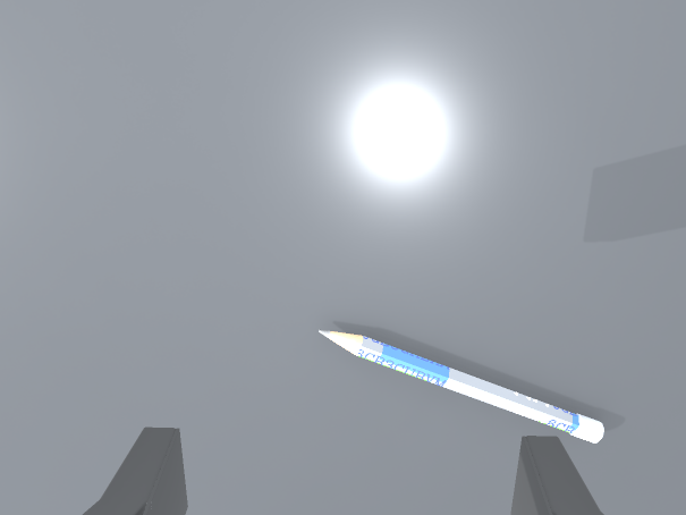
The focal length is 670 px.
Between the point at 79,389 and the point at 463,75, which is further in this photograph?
the point at 79,389

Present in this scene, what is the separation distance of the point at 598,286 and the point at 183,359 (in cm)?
13.7

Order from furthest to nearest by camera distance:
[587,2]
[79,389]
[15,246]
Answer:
[79,389] > [15,246] > [587,2]

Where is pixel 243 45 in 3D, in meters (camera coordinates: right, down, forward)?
(-0.027, -0.057, 0.182)

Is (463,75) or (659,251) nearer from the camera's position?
(463,75)

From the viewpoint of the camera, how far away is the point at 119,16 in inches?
7.00

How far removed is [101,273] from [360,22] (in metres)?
0.109

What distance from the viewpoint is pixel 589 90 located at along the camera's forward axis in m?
0.189

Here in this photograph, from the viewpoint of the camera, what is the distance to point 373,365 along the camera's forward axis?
22.6cm

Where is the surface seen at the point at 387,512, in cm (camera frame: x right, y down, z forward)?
(1.7, 9.6, 25.4)

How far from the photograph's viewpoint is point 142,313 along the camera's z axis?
216 millimetres

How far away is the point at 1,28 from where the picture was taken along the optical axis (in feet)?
0.586

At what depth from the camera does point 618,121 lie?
0.193 metres

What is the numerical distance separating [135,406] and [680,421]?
0.192m

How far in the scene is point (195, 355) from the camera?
8.78 inches

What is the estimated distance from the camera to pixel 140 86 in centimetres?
18.6

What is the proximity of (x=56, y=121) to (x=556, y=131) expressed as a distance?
142 mm

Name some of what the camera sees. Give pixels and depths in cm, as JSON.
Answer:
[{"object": "pencil", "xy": [468, 385], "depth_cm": 22.2}]
